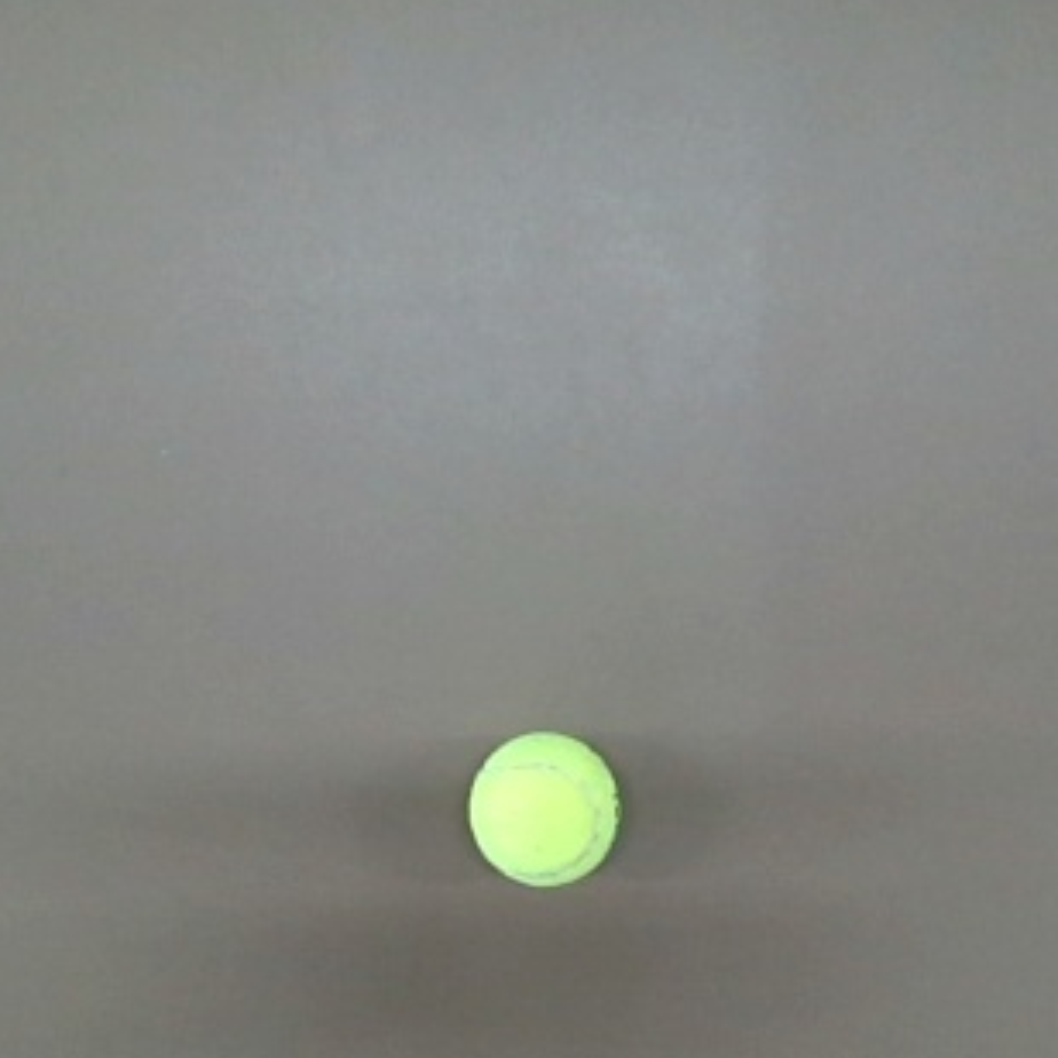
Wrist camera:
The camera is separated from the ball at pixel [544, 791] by 22.1 inches.
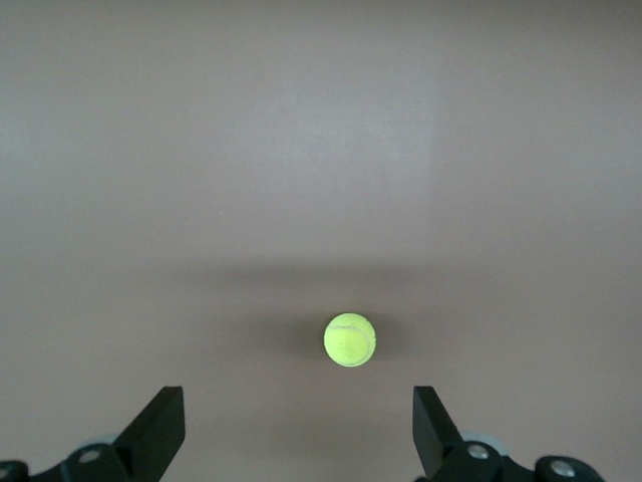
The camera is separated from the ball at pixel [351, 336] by 18.5 inches.
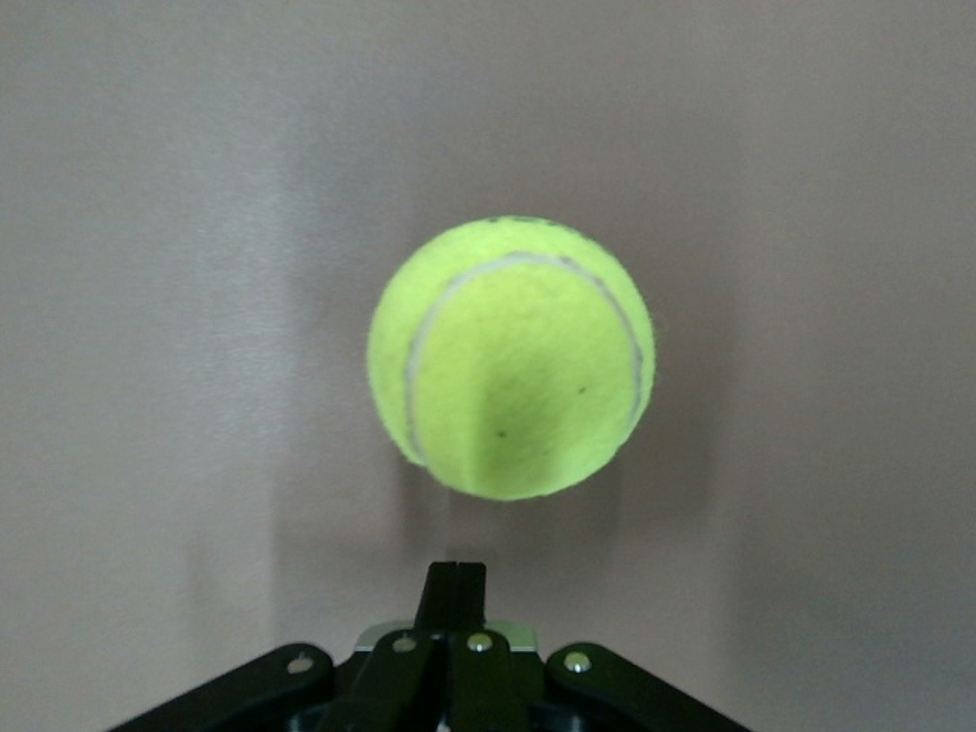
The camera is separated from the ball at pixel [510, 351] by 4.6 inches.
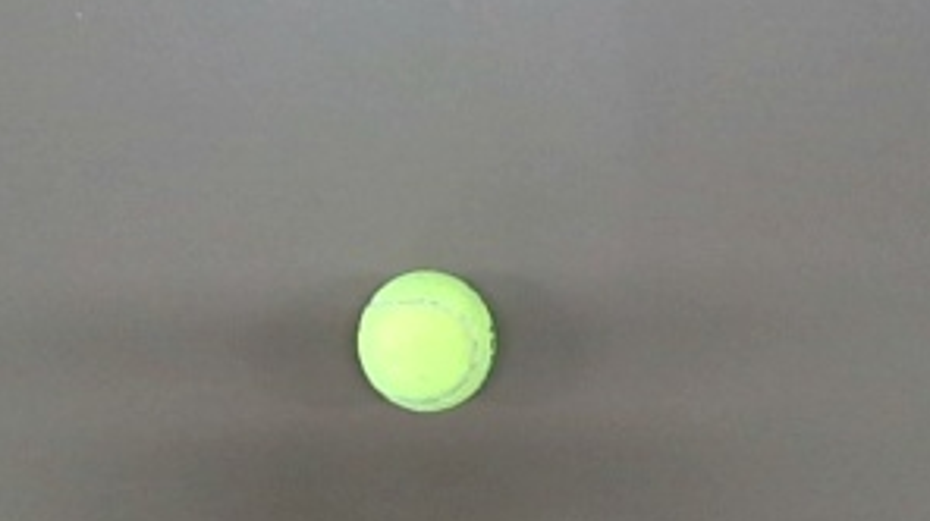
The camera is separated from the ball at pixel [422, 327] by 22.1 inches.
